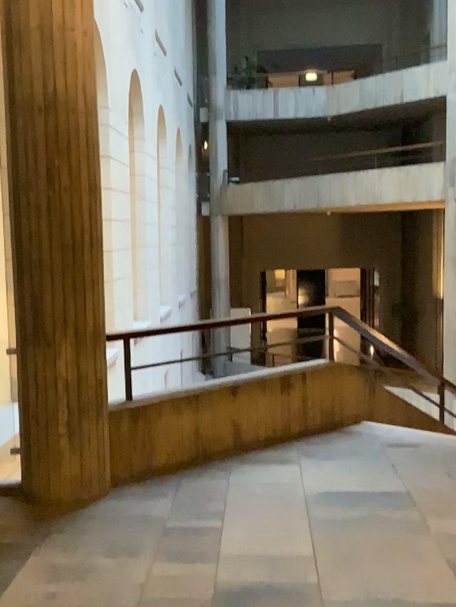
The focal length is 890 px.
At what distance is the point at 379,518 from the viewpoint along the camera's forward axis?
15.4 feet

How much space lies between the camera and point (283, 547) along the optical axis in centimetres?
428

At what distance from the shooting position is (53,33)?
4902 millimetres

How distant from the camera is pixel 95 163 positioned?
497 centimetres

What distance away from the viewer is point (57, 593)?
3729 mm

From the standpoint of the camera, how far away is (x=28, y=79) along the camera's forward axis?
4.92m

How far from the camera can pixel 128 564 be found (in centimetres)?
407

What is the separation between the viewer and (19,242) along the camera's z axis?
4.93 meters

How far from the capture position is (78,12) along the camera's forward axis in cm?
488
